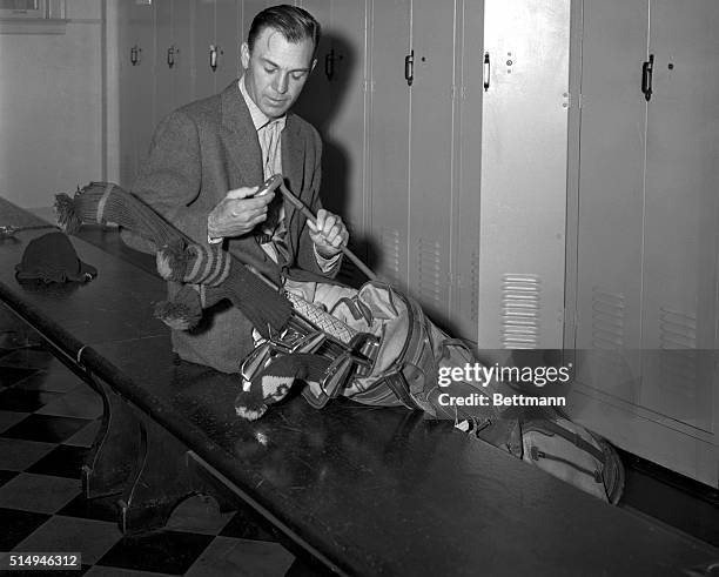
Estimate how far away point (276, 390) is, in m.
2.31
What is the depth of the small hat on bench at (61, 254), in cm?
389.5
